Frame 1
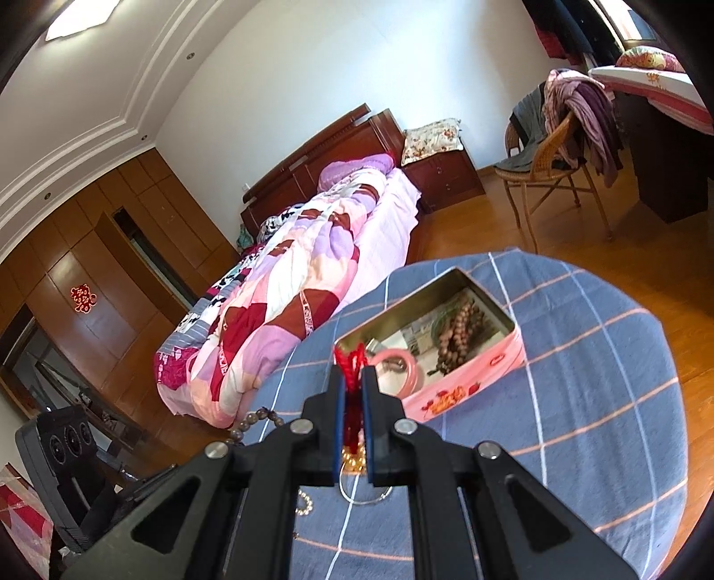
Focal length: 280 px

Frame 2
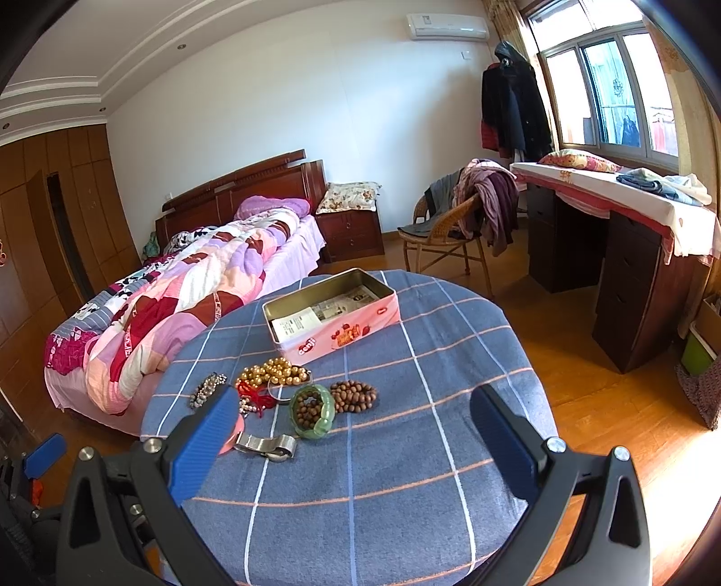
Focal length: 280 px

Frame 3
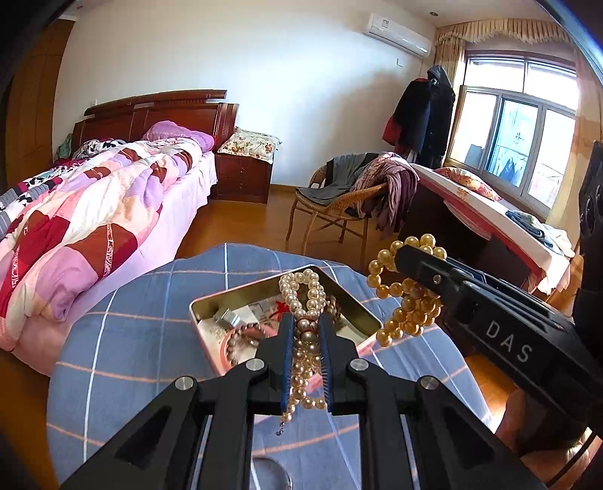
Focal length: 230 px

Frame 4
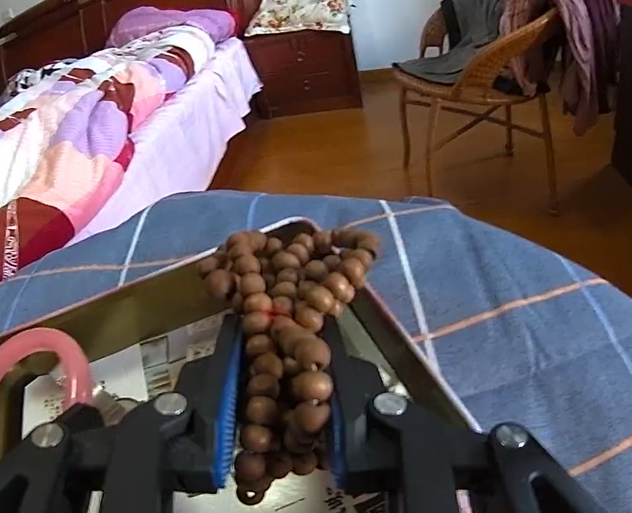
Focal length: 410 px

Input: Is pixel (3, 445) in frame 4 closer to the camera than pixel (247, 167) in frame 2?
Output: yes
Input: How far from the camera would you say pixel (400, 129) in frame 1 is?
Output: 6.3 ft
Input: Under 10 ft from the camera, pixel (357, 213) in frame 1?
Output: yes
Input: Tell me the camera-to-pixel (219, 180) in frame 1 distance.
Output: 9.4 ft
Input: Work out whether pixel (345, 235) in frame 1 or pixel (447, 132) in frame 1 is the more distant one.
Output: pixel (447, 132) in frame 1
